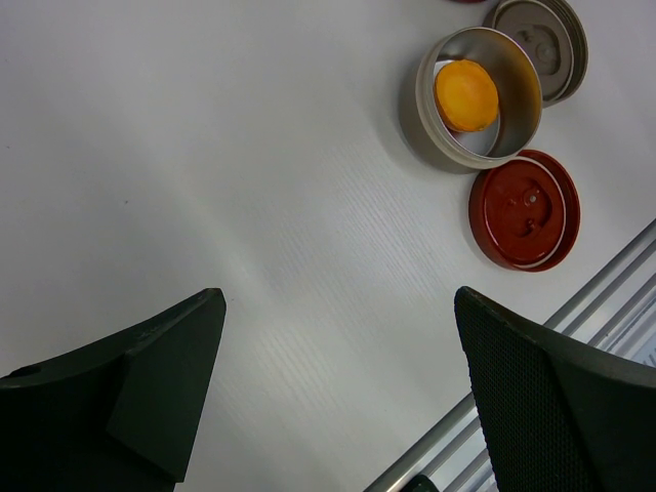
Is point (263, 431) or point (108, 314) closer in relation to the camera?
point (108, 314)

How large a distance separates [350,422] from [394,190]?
0.658 feet

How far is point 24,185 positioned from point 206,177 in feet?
0.392

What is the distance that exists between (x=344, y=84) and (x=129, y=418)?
0.316 metres

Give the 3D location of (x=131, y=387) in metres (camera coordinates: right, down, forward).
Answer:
(-0.044, 0.030, 0.086)

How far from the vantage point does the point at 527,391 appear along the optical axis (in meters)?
0.092

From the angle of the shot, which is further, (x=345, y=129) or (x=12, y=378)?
(x=345, y=129)

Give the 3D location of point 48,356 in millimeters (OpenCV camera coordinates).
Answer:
(-193, 74, 269)

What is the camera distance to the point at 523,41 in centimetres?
39.4

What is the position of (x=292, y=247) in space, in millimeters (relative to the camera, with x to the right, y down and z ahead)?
(-33, 1, 323)

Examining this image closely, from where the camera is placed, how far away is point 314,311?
32.6 centimetres

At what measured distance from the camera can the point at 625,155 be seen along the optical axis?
0.436 metres

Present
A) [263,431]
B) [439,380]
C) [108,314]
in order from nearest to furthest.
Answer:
1. [108,314]
2. [263,431]
3. [439,380]

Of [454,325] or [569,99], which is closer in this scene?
[454,325]

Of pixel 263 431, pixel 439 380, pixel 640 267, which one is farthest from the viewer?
pixel 640 267

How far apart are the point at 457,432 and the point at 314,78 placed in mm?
336

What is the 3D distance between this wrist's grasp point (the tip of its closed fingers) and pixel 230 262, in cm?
17.8

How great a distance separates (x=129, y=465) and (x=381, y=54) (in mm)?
356

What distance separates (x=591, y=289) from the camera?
41.5cm

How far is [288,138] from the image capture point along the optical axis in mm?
325

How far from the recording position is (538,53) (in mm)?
400

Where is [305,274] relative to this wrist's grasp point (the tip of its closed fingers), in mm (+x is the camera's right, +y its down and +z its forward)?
(-23, 3, 176)

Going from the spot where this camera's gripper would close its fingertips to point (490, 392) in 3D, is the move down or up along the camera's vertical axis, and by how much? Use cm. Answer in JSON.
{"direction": "down", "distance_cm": 2.3}

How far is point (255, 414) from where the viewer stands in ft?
1.010

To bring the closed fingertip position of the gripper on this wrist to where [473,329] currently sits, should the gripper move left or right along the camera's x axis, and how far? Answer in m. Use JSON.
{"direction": "right", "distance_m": 0.045}

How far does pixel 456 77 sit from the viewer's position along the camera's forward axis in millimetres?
340

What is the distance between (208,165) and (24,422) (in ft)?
0.880
